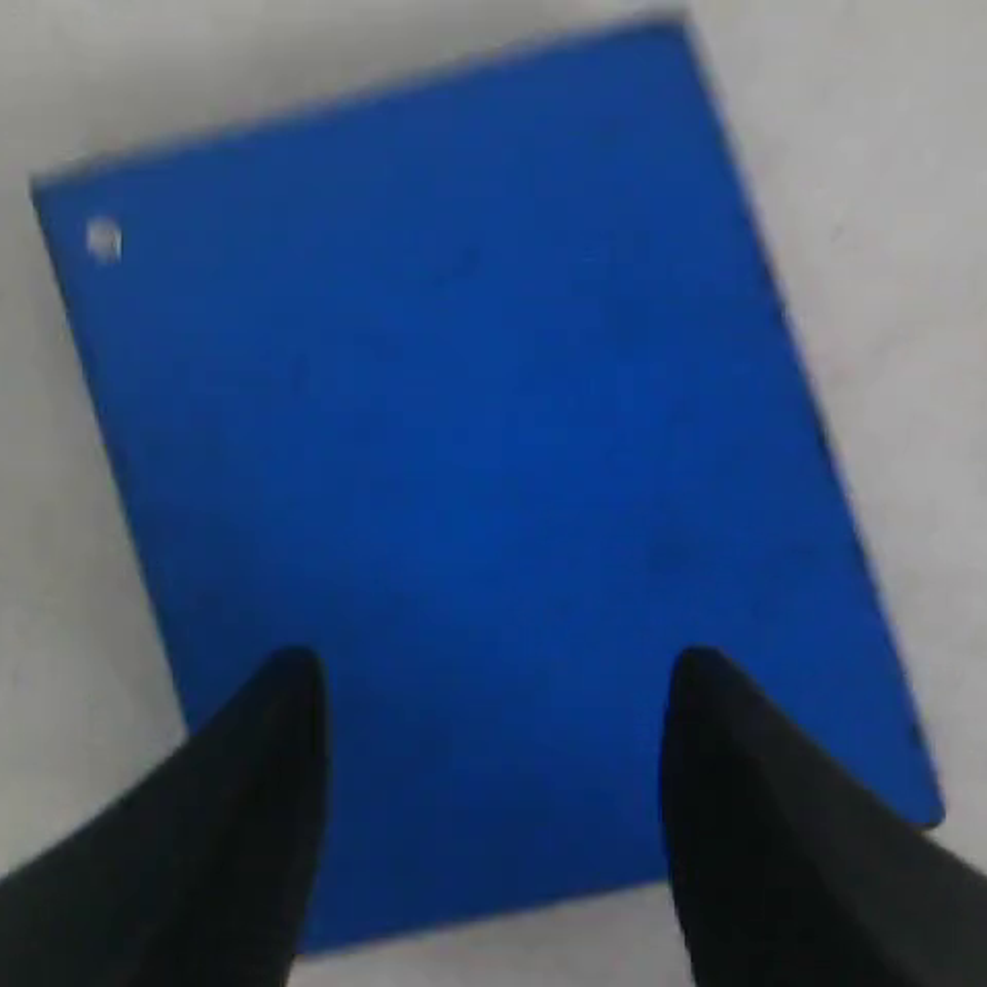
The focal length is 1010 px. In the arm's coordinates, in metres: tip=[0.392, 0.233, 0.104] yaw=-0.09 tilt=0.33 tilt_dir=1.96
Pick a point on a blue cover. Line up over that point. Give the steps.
Blue cover: at (461, 414)
Going straight down, the gripper lands at: (552, 587)
Error right in the image ≈ -0.019 m
Error up in the image ≈ 0.033 m
Image right, in the arm's axes = (cos(yaw), sin(yaw)) = (cos(-0.09), sin(-0.09)) = (0.996, -0.090)
Image up, in the arm's axes = (-sin(yaw), cos(yaw)) = (0.090, 0.996)
Move = error right · image right + error up · image up = -0.019 · (0.996, -0.090) + 0.033 · (0.090, 0.996) = (-0.016, 0.035) m
Target = tip + move = (0.392, 0.233) + (-0.016, 0.035) = (0.376, 0.268) m
Length of the move = √((-0.016)² + 0.035²) = 0.038 m
Already lined up (within 0.02 m)? 0.038 ≥ 0.02, so no
